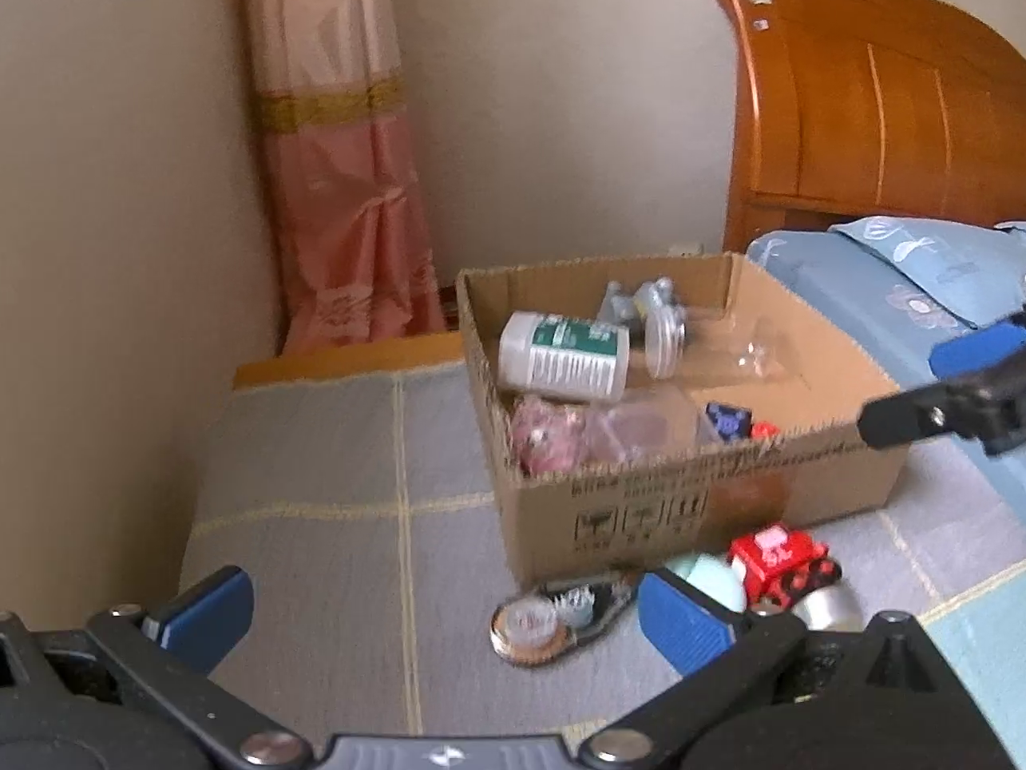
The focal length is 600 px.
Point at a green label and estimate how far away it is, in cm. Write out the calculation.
Location: (561, 333)
Edges: (535, 329), (616, 342)
Apparent span = √((616 − 535)² + (342 − 329)²) = 82 px
Actual span ≈ 5.4 cm
Distance = focal length × actual span ÷ apparent span = 600 × 5.4 ÷ 82 = 39.5 cm
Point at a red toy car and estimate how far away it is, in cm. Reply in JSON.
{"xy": [778, 564], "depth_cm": 26.0}
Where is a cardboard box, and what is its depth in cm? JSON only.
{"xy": [588, 521], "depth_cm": 27.0}
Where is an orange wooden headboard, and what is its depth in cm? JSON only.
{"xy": [872, 99], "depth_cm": 90.4}
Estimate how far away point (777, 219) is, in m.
1.043
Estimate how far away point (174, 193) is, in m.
0.498
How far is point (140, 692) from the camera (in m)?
0.070
